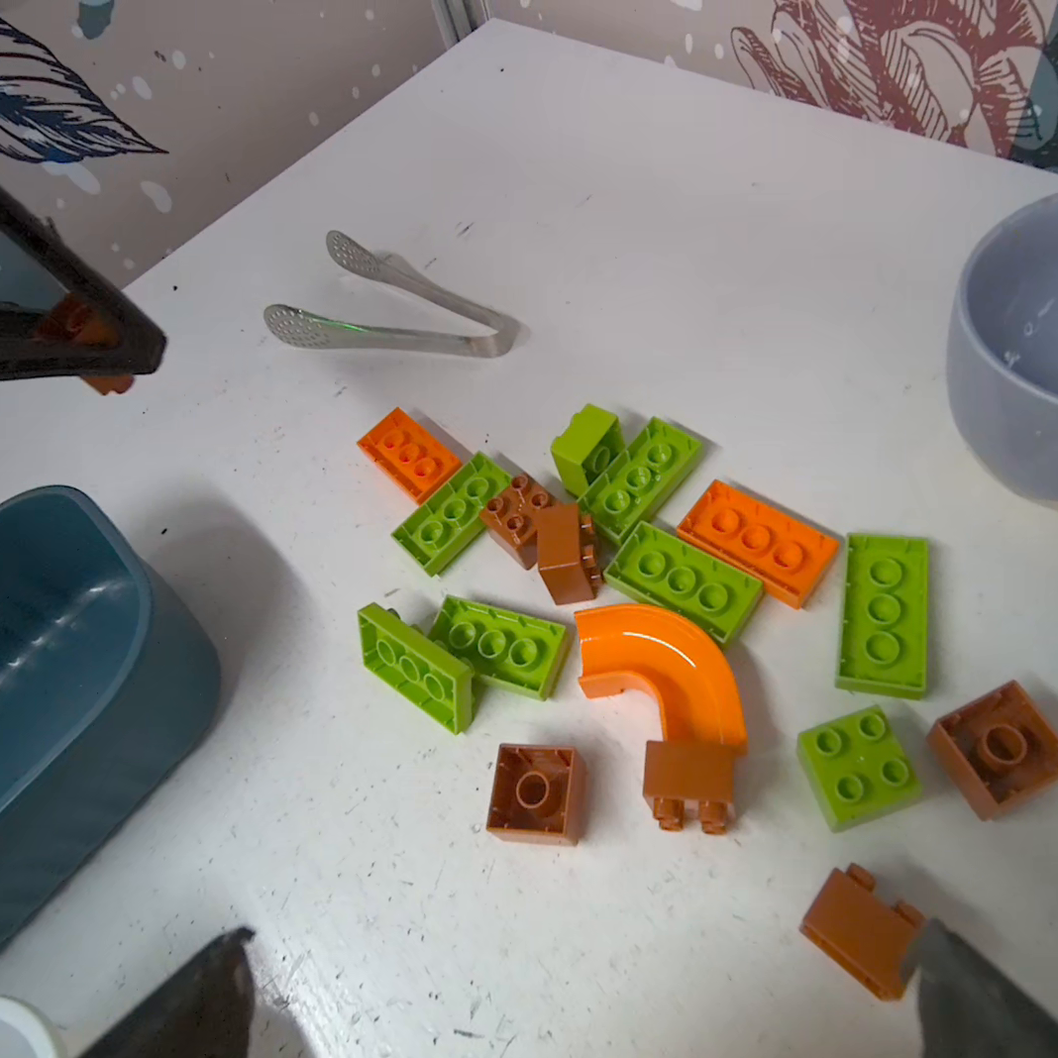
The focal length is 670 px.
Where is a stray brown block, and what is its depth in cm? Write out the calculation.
Location: (863, 934)
Opposite edges: (842, 966), (888, 907)
Size in the image = sqrt((888 - 842)**2 + (966 - 907)**2) = 75 px
Physical size ~ 2.2 cm
Depth = focal length * physical size / size in the image = 670 * 2.2 / 75 = 19.7 cm
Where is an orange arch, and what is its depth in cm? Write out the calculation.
Location: (645, 650)
Opposite edges: (582, 663), (735, 682)
Size in the image = sqrt((735 - 582)**2 + (682 - 663)**2) = 154 px
Physical size ~ 6.6 cm
Depth = focal length * physical size / size in the image = 670 * 6.6 / 154 = 28.7 cm
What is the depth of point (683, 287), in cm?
40.3
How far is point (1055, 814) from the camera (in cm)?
23.2
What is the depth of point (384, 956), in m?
0.260
